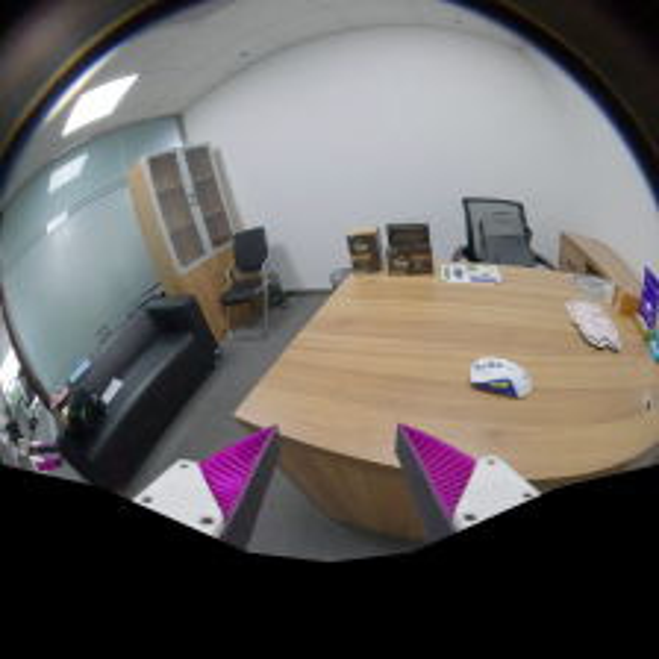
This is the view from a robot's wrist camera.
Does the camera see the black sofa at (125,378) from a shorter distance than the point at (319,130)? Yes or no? Yes
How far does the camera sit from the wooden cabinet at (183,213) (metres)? Roughly 1.761 m
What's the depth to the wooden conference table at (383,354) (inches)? Roughly 20.2 in
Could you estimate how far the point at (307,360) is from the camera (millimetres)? Roughly 552 mm
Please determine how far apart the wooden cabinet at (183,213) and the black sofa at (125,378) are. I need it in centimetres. Roughly 140.3 cm
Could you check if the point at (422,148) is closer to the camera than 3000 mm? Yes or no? Yes
